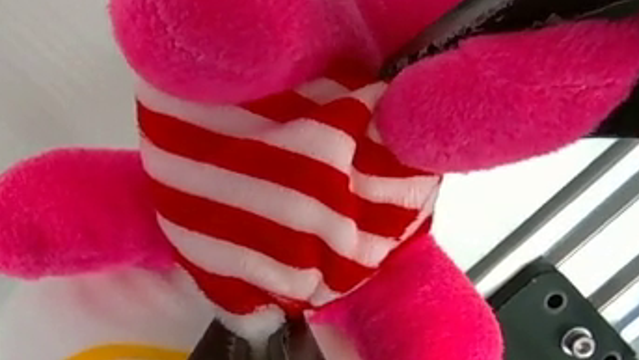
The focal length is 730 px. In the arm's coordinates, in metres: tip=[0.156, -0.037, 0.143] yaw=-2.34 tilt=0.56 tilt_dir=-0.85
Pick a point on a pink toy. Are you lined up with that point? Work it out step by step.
Pink toy: pixel (285, 172)
Where the gripper would land: (246, 179)
Gap right in the image ~ 0.004 m
Gap up in the image ~ 0.036 m
Image right, in the arm's axes = (cos(yaw), sin(yaw)) = (cos(-2.34), sin(-2.34)) = (-0.696, -0.718)
Image up, in the arm's axes = (-sin(yaw), cos(yaw)) = (0.718, -0.696)
Move = gap right * image right + gap up * image up = 0.004 * (-0.696, -0.718) + 0.036 * (0.718, -0.696) = (0.023, -0.028) m
New position = tip + move = (0.156, -0.037) + (0.023, -0.028) = (0.179, -0.065) m
Distance to move = sqrt(0.023**2 + (-0.028)**2) = 0.036 m
Lined up (within 0.02 m)? 0.036 >= 0.02, so no
